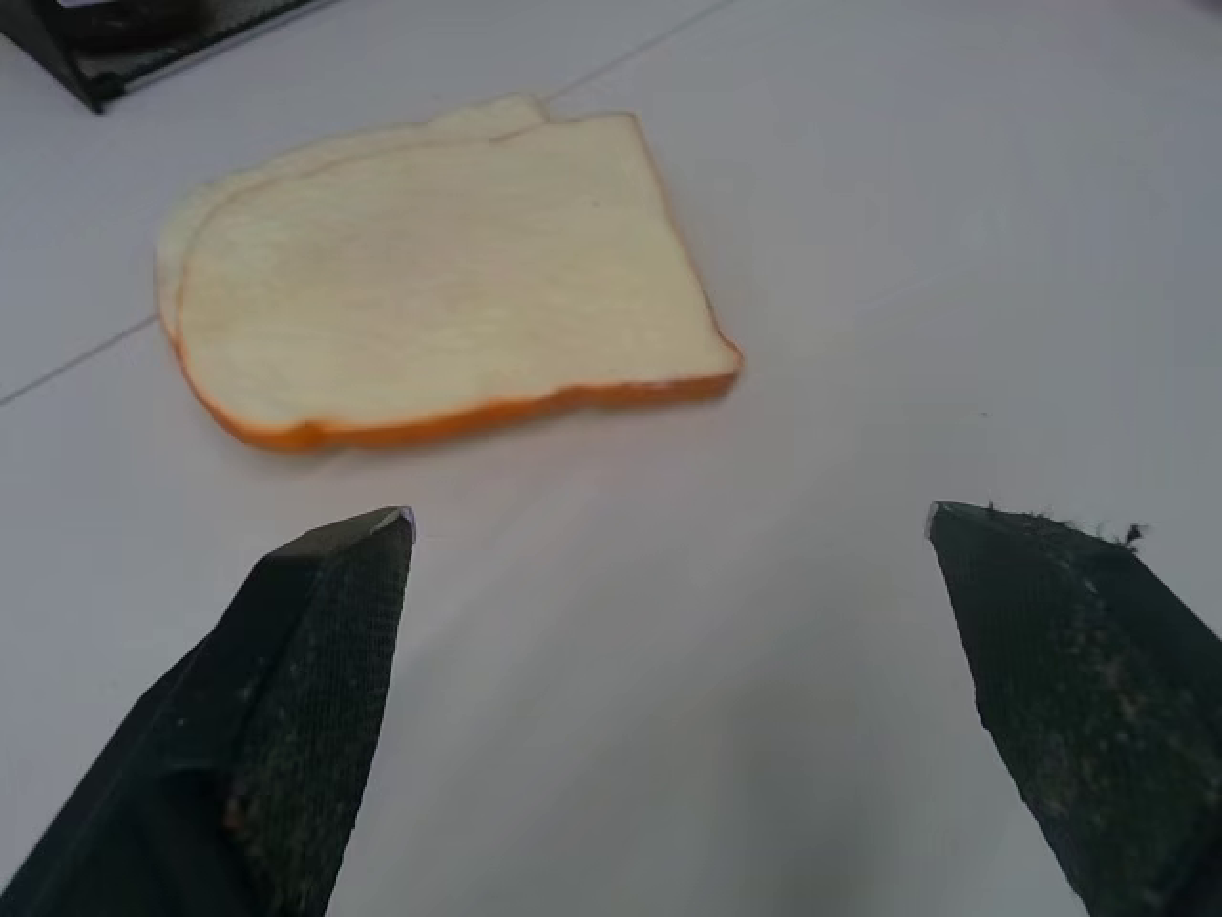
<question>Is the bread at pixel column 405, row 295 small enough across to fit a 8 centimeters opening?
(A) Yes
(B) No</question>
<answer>(B)</answer>
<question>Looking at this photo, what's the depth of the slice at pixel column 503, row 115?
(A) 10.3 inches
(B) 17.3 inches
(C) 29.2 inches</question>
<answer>(A)</answer>
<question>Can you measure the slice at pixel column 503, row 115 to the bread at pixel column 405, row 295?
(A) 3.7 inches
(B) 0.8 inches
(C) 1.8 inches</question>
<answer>(A)</answer>
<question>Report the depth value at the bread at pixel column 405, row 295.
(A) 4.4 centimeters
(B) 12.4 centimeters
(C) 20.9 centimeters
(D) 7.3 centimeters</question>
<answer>(C)</answer>
